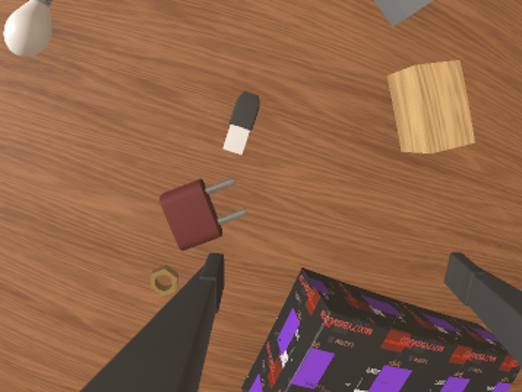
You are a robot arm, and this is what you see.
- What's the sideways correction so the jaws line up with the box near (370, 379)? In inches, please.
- 0.9 in right
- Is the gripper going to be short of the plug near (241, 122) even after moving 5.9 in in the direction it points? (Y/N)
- N
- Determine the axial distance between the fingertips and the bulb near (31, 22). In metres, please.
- 0.042 m
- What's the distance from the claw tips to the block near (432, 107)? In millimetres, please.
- 109 mm
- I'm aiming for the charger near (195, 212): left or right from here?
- left
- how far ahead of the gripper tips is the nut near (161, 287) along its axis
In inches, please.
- 2.3 in
